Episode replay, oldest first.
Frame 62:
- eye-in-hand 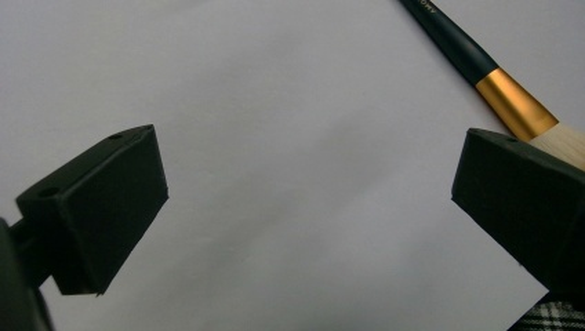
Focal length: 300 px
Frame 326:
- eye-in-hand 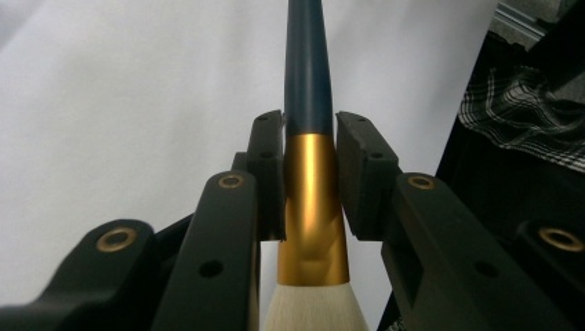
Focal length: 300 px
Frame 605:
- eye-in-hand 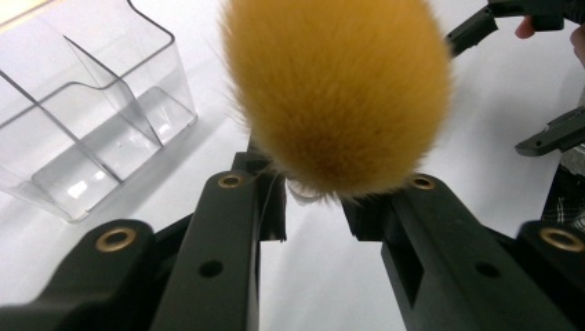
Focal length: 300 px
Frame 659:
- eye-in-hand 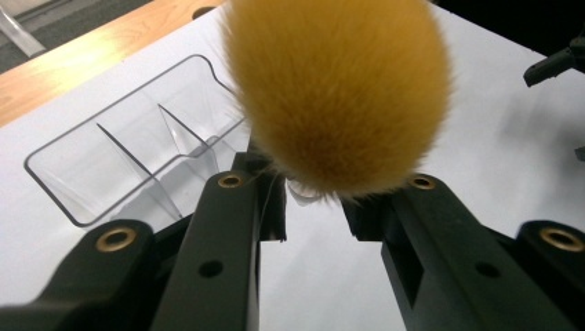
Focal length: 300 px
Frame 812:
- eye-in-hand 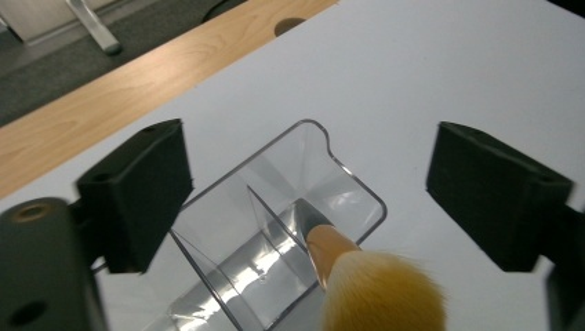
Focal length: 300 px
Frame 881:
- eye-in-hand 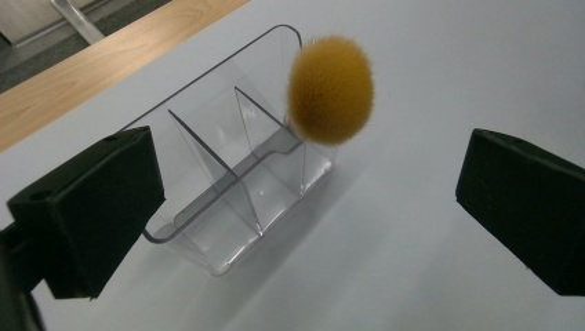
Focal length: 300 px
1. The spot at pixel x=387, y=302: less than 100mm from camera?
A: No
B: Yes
A
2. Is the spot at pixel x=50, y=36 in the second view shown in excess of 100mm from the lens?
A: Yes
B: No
A
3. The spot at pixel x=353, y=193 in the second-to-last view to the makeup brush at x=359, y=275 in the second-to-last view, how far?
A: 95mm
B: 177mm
A
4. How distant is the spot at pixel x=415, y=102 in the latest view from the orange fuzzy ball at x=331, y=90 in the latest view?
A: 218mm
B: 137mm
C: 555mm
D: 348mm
A
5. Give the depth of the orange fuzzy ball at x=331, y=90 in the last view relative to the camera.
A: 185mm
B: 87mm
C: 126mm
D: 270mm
B
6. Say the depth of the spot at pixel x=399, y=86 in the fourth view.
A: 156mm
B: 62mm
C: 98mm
B
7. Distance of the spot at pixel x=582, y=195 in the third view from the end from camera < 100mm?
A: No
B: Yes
A
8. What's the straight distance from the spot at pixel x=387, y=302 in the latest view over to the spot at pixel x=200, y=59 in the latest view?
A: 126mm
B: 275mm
B
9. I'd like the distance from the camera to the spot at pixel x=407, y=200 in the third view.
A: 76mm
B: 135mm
A
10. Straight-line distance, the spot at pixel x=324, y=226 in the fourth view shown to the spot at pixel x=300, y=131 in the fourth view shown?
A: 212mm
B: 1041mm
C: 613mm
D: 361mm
A
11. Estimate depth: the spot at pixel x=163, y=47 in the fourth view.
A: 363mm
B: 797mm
A
